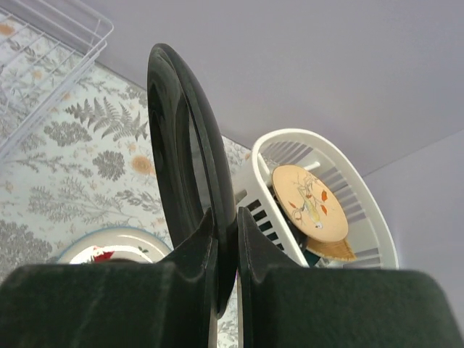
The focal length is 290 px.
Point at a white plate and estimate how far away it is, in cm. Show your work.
Position in the image: (134, 244)
Edge pixels: (71, 245), (165, 244)
Span in the image = √((165 - 71)² + (245 - 244)²) = 94 px
Real span ≈ 14.2 cm
Distance from the camera = focal length · real span / span in the image = 290 · 14.2 / 94 = 43.8 cm
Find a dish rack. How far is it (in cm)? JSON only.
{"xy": [40, 67], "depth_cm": 53.1}
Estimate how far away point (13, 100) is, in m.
0.479
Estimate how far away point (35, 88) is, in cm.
50.8
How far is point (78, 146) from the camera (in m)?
0.507
